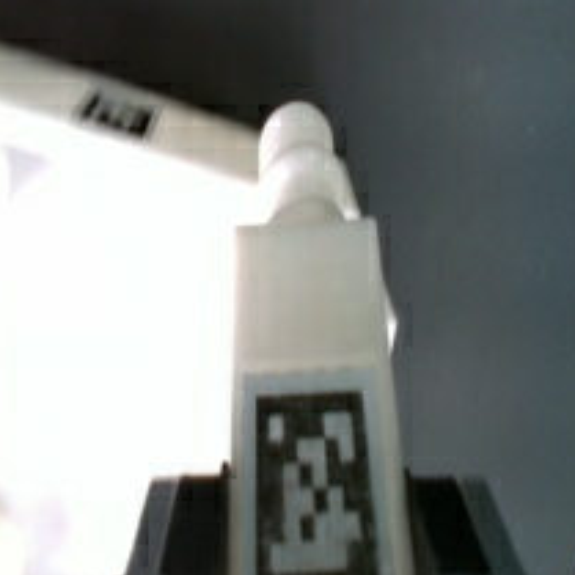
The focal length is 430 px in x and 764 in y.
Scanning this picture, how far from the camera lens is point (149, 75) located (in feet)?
0.514

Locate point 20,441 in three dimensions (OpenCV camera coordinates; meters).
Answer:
(-0.119, 0.038, 0.194)

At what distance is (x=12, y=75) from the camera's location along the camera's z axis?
138mm

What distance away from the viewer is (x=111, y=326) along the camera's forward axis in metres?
0.181

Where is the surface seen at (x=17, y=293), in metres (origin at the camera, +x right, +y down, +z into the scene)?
(-0.108, 0.001, 0.175)

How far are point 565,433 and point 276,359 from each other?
198 mm

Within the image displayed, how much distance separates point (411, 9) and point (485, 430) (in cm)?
12.1

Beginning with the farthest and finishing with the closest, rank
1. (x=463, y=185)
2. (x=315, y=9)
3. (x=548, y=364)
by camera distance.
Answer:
(x=548, y=364) > (x=463, y=185) > (x=315, y=9)

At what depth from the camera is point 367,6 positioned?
6.14 inches

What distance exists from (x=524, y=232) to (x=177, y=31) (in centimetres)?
14.7

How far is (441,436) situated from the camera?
0.210 meters

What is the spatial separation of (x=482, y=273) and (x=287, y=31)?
0.102 m

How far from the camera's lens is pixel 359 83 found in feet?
0.534

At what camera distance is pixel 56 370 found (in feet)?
0.608

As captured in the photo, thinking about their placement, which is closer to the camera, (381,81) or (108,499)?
(381,81)

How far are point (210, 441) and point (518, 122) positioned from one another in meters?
0.151

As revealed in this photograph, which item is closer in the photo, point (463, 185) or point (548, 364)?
point (463, 185)

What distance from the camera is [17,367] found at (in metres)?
0.184

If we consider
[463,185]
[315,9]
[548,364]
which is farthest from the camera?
[548,364]

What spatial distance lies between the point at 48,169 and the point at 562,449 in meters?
0.244

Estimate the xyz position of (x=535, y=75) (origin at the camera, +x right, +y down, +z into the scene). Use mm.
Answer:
(95, -46, 167)

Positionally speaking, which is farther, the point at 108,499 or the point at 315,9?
the point at 108,499

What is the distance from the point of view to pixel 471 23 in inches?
6.31
